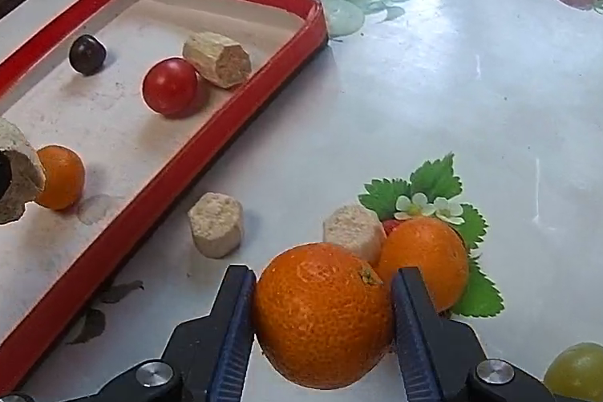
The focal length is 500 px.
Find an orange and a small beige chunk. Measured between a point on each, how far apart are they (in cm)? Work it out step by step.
Orange: at (322, 308), depth ≈ 10.3 cm
Small beige chunk: at (216, 217), depth ≈ 20.5 cm
Offset across the image ≈ 4.5 cm
Depth offset = 20.5 − 10.3 = 10.2 cm
Straight-line distance = √(offset across the image² + depth offset²) = √(4.5² + 10.2²) = 11.1 cm
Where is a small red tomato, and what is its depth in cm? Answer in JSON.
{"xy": [176, 91], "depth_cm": 26.1}
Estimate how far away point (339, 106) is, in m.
0.263
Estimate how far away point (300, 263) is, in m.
0.111
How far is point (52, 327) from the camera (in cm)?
18.0
